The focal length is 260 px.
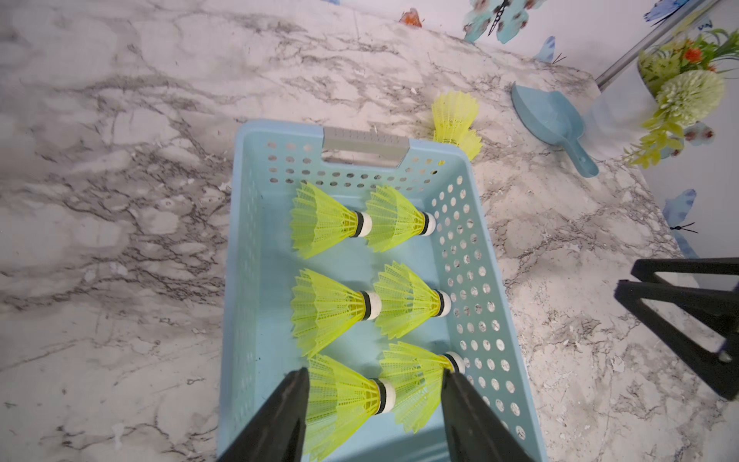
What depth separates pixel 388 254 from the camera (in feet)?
0.94

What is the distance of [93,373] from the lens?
0.608ft

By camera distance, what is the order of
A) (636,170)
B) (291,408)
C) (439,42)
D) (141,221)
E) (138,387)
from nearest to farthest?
(291,408)
(138,387)
(141,221)
(439,42)
(636,170)

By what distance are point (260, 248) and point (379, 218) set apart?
117 mm

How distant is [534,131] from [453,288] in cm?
33.5

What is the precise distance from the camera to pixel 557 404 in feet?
0.97

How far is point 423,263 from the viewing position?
296 millimetres

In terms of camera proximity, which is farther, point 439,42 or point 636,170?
point 636,170

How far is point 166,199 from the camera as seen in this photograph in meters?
0.24

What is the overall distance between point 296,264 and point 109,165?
0.18m

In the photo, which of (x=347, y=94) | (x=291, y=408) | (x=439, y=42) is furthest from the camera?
(x=439, y=42)

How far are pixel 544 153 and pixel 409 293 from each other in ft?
1.26

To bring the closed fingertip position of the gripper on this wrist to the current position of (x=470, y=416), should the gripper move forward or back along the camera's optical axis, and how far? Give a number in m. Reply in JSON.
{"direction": "back", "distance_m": 0.025}

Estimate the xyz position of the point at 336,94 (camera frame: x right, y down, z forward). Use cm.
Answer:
(-4.8, -17.4, 34.3)

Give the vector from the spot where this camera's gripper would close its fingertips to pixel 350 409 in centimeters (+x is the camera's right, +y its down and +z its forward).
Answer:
(-1.6, 6.9, 9.5)

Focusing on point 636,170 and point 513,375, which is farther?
point 636,170

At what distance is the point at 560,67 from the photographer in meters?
0.57

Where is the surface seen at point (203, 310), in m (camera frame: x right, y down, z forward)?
(-0.143, 0.060, 0.218)

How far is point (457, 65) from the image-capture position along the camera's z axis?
0.45 meters

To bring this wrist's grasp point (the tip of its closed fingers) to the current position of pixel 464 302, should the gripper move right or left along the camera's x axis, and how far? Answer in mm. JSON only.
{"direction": "right", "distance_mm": 90}

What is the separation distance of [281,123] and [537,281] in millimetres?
353

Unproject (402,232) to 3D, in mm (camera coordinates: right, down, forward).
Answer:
(29, -2, 259)

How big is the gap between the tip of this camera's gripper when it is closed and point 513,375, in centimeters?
16.5

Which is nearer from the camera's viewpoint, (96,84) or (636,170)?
(96,84)

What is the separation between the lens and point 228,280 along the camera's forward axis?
15.8 centimetres

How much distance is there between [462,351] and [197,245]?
0.875 feet

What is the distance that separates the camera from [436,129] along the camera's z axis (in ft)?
1.18
